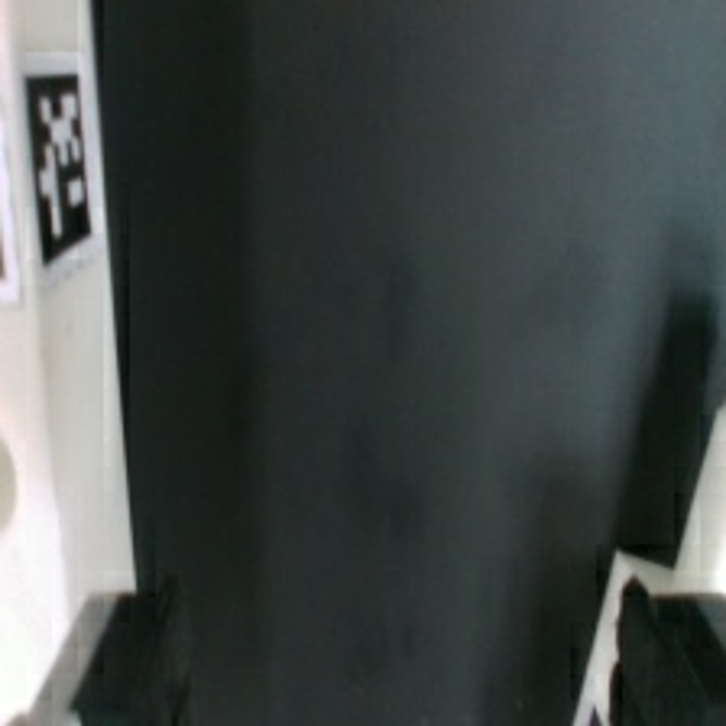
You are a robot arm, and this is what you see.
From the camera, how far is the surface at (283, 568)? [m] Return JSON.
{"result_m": 0.142}
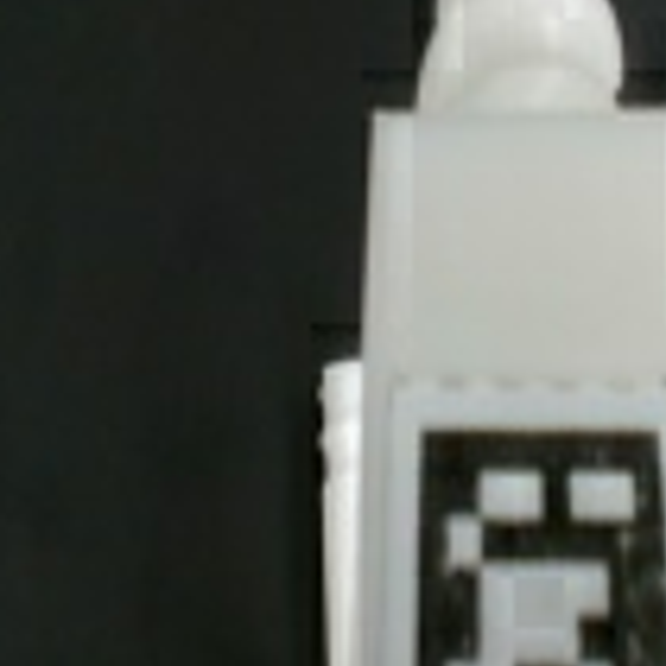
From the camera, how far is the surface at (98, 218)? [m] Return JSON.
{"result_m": 0.244}
